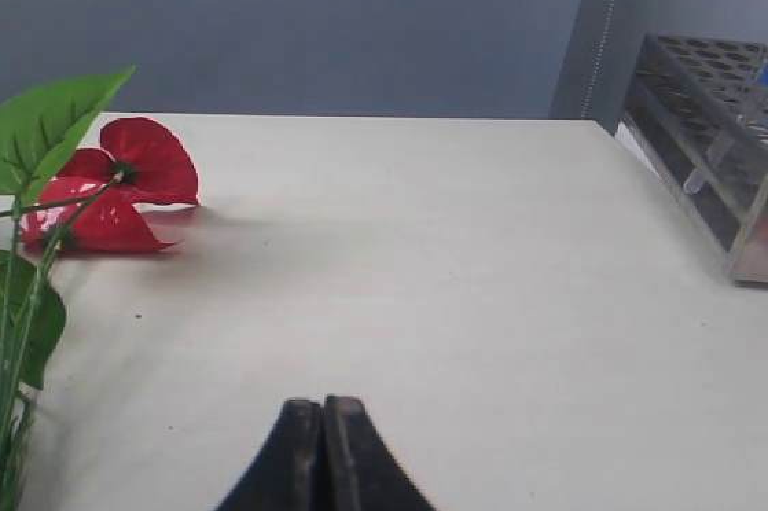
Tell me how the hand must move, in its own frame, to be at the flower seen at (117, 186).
Left: 13.4 cm / down: 3.6 cm / forward: 34.1 cm.
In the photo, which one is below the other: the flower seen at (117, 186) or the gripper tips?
The gripper tips.
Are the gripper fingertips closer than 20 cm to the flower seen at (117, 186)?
No.
